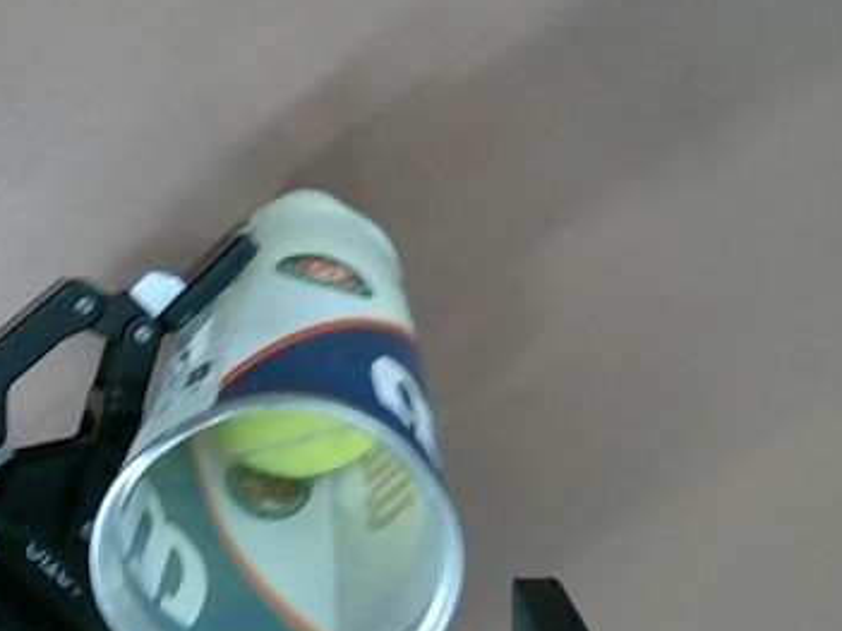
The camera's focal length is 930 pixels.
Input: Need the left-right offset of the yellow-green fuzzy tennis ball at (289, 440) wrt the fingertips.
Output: 0.3 inches to the right
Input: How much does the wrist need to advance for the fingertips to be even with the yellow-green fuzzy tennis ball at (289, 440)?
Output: 3.1 inches
